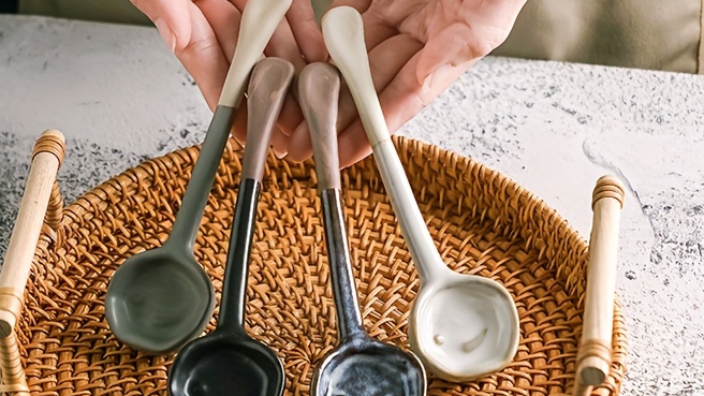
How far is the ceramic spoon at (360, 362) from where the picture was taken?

The depth is 74.5 cm.

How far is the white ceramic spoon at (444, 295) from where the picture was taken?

The depth is 76.8 cm.

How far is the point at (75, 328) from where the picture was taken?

The depth is 78.9 cm.

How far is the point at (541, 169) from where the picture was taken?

The depth is 91.0 cm.

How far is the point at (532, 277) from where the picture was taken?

The depth is 81.8 cm.

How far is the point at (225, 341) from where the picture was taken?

The depth is 74.6 cm.

